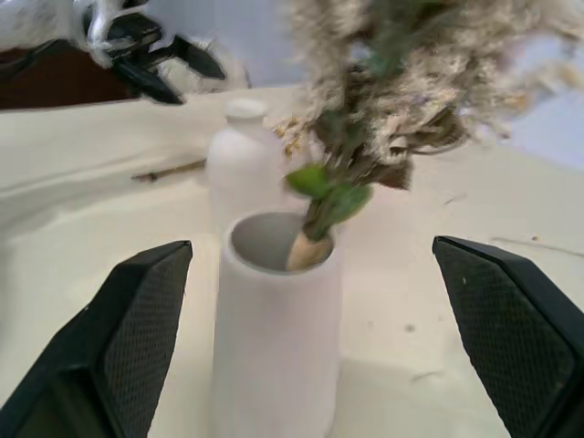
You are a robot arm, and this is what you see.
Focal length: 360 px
Of the spot at pixel (173, 294) and the spot at pixel (295, 178), nearest the camera position is the spot at pixel (173, 294).
The estimated distance from the spot at pixel (47, 24) to the spot at pixel (176, 248) is 36 cm.
The camera sees the spot at pixel (349, 173) at a depth of 13 cm.
As the crow flies, the spot at pixel (173, 294) to the spot at pixel (234, 260) is 7 cm.
The distance from the camera to the spot at pixel (470, 323) is 8 cm.
In camera coordinates, the spot at pixel (47, 24) has a depth of 33 cm.
From the lens, the spot at pixel (234, 260) is about 16 cm away.
The z-distance from the camera to the spot at pixel (176, 248) is 9 cm.
